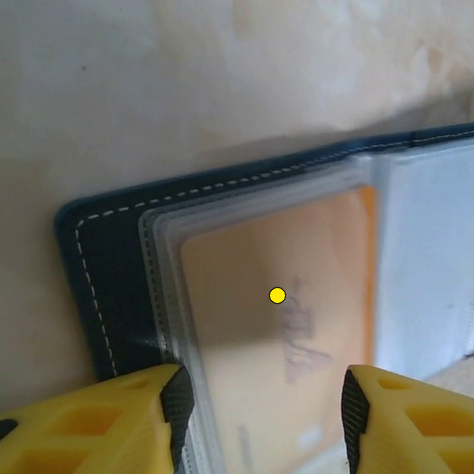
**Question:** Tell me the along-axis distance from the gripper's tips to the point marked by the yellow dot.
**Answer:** 0.011 metres

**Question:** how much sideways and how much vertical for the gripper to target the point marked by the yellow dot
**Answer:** right 0.004 metres, up 0.018 metres

